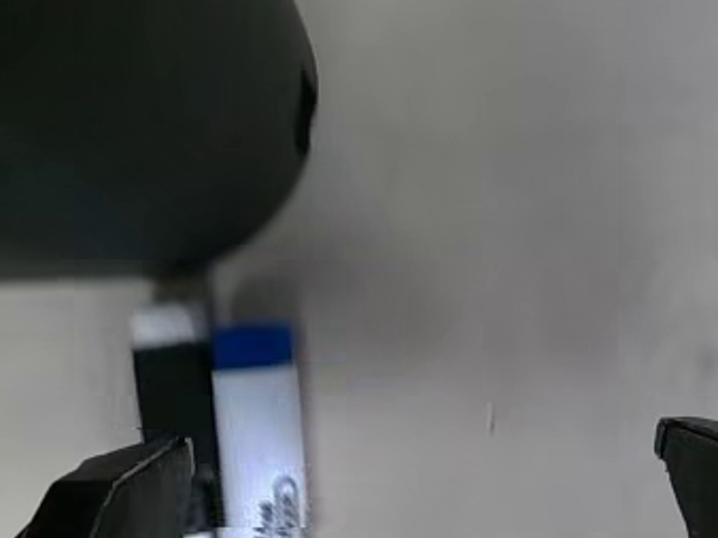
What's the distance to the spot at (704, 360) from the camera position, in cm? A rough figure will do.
14 centimeters

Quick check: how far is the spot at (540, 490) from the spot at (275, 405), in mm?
50 millimeters

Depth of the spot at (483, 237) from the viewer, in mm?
150 millimeters

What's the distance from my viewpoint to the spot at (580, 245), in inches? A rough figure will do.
6 inches

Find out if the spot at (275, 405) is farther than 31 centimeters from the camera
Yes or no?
No

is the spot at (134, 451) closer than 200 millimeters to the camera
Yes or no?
Yes

